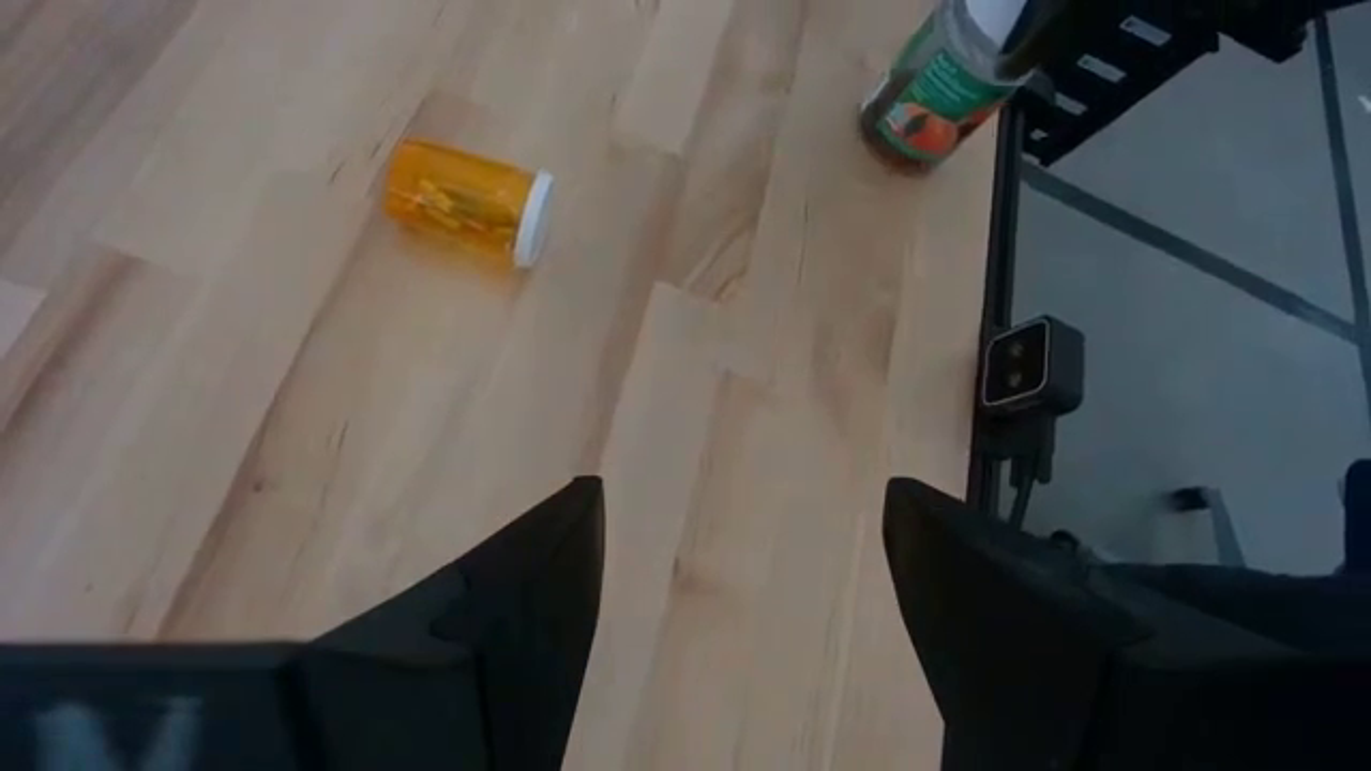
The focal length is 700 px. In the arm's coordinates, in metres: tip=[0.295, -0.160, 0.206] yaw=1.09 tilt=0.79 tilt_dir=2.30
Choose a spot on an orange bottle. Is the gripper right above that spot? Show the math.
Orange bottle: at (465, 202)
Going straight down, the gripper lands at: (547, 612)
Offset right in the picture ≈ -0.055 m
Offset up in the picture ≈ 0.166 m
Picture right, in the arm's axes = (cos(yaw), sin(yaw)) = (cos(1.09), sin(1.09)) = (0.462, 0.887)
Picture up, in the arm's axes = (-sin(yaw), cos(yaw)) = (-0.887, 0.462)
Move = offset right × picture right + offset up × picture up = -0.055 × (0.462, 0.887) + 0.166 × (-0.887, 0.462) = (-0.173, 0.028) m
Target = tip + move = (0.295, -0.160) + (-0.173, 0.028) = (0.122, -0.132) m
Distance to move = √((-0.173)² + 0.028²) = 0.175 m
Lined up (within 0.02 m)? 0.175 ≥ 0.02, so no
